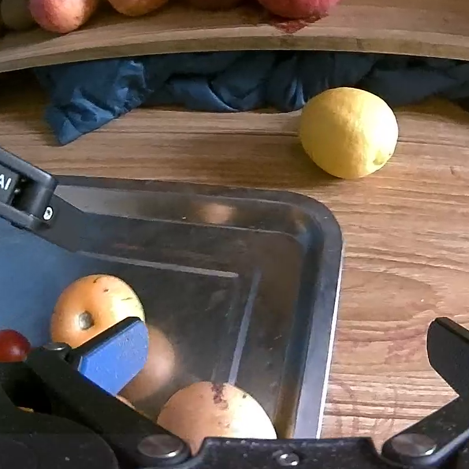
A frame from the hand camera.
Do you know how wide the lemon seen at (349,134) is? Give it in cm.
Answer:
6.1 cm
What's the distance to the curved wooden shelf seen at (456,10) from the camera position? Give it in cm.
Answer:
29.2 cm
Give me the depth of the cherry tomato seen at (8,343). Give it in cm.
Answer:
19.0 cm
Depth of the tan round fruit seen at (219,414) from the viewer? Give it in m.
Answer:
0.145 m
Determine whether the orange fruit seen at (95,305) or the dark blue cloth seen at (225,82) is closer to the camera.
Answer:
the orange fruit
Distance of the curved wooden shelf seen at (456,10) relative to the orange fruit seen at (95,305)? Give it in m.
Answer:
0.317 m
